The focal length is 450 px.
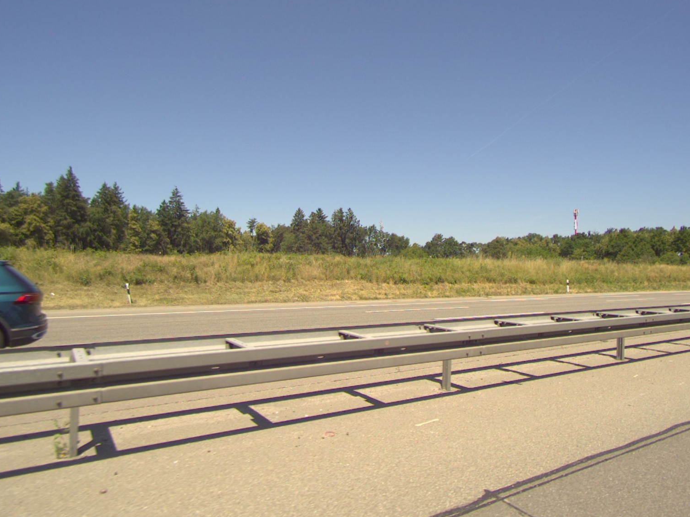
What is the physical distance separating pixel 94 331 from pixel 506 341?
247 inches

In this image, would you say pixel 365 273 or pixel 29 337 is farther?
pixel 365 273

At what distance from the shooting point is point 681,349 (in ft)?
27.7

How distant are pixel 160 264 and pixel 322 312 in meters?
12.4

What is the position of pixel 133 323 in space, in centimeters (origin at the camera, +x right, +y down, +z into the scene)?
(-368, 108, 760)

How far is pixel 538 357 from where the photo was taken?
290 inches

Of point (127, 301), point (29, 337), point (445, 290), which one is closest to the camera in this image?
point (29, 337)

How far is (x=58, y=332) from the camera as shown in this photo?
22.2ft

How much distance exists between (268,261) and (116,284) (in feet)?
67.7

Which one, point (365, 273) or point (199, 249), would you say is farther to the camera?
point (365, 273)

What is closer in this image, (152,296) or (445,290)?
(152,296)

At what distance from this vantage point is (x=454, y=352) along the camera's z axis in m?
5.03

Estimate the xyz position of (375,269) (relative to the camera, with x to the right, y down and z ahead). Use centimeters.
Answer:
(204, 70, 3126)

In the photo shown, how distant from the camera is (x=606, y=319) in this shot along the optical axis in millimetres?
6776

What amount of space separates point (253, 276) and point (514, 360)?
20.6 m

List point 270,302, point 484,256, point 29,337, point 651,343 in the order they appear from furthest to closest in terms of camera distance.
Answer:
point 484,256, point 270,302, point 651,343, point 29,337

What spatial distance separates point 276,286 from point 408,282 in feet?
34.5

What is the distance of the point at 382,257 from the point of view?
34.2 meters

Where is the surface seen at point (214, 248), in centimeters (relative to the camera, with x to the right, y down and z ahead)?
(-811, -62, 2747)

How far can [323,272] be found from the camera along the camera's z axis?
2872 cm

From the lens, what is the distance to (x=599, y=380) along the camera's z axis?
5.96m

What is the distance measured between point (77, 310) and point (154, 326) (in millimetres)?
1257

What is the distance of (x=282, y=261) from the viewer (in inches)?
1099
